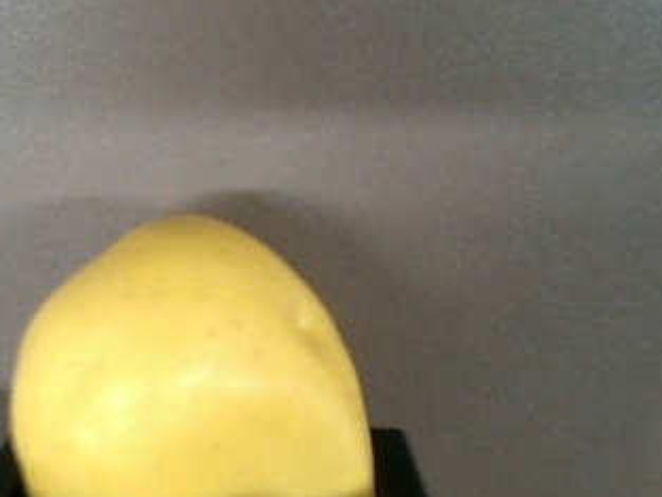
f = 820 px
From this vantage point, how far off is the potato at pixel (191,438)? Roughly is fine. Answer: 0.12 metres
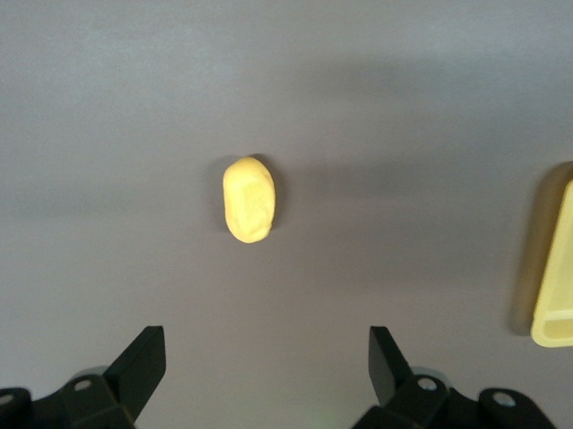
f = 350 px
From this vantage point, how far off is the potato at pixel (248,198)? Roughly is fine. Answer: 0.34 metres
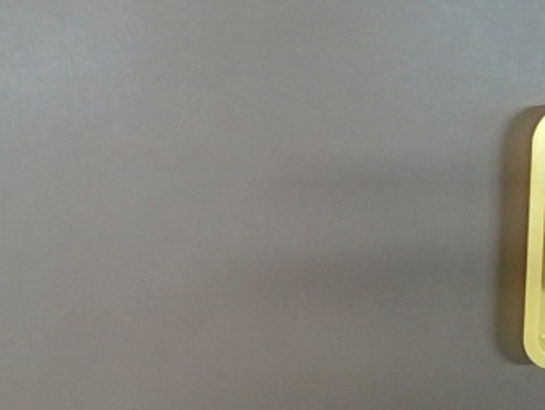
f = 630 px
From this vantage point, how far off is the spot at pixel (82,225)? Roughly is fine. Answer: 0.60 metres
